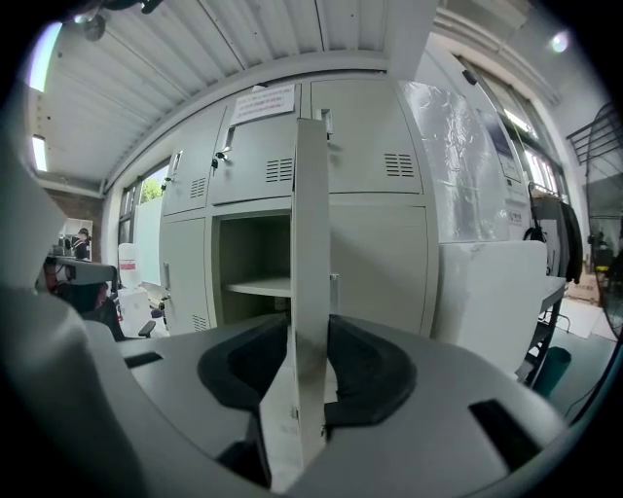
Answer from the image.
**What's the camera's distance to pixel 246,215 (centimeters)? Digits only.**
36.8

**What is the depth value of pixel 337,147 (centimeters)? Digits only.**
31.5

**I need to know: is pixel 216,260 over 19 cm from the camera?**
yes

